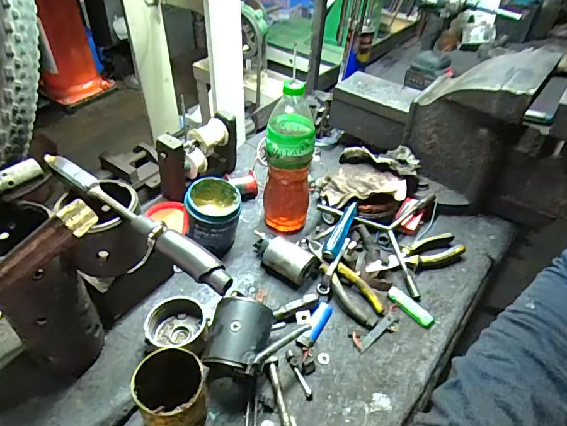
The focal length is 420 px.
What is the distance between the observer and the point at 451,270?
2.325 ft

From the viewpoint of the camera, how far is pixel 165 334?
0.58 m

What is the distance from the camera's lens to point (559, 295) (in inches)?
12.99

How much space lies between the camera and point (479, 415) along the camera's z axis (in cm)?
26.9

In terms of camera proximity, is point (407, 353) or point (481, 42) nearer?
point (407, 353)

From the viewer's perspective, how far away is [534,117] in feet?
3.72

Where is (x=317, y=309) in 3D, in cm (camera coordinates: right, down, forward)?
(5.1, 14.6, 63.2)

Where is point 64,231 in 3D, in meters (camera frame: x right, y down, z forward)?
(-0.131, 0.011, 0.250)

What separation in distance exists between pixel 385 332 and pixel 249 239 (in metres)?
0.27

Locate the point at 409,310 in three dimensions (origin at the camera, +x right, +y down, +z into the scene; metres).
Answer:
(0.195, 0.152, 0.648)

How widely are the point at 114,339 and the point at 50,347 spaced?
0.10 m

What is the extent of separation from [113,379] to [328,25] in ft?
3.32

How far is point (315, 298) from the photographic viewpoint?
0.64 metres

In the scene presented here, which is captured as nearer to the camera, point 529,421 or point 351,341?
point 529,421

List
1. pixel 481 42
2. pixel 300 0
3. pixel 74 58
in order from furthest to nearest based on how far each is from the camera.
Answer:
pixel 481 42 → pixel 300 0 → pixel 74 58

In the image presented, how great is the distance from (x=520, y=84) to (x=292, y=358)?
547 mm

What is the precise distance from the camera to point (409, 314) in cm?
64.5

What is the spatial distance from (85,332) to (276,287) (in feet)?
0.92

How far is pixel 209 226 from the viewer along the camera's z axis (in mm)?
638

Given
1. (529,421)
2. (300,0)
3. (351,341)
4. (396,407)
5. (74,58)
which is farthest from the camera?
(300,0)

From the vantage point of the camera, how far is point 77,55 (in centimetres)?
75.8

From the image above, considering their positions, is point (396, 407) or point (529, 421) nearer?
point (529, 421)

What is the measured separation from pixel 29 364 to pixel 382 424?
470 mm
